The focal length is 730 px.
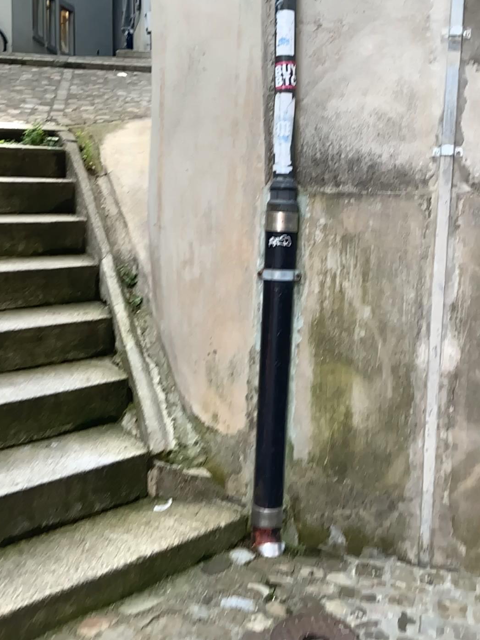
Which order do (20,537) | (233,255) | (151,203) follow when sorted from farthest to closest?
1. (151,203)
2. (233,255)
3. (20,537)

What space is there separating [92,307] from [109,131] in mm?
1753

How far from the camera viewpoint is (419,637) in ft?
7.12

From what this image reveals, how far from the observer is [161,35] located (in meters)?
2.76

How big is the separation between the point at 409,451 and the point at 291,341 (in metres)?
0.55

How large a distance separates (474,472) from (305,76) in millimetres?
1506

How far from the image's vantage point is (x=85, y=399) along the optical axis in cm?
294

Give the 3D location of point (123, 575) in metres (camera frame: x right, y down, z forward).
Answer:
(-0.36, 0.79, 2.37)

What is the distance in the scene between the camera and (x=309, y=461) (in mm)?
2658

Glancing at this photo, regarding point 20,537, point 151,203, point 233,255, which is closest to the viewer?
point 20,537

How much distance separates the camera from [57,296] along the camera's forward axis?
337cm

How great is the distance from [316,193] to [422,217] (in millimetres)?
387

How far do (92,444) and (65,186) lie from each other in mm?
1840

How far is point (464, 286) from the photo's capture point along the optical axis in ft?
8.07

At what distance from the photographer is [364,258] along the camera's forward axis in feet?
8.38

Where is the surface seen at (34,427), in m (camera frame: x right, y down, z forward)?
(-0.76, 0.39, 2.78)

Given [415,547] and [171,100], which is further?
[171,100]

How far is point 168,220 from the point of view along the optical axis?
284 centimetres

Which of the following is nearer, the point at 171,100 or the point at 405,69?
the point at 405,69

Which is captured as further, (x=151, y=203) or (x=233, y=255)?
(x=151, y=203)

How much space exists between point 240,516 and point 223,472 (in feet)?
0.58

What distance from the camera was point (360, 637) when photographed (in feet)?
7.12

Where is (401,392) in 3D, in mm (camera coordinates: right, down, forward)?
(565, 253, 2560)
